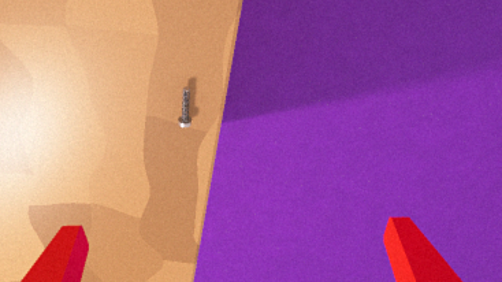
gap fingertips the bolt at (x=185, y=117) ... 0.13 m
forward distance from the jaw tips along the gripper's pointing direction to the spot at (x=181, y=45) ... 0.13 m
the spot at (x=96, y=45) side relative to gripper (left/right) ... left
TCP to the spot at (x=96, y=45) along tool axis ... 0.13 m
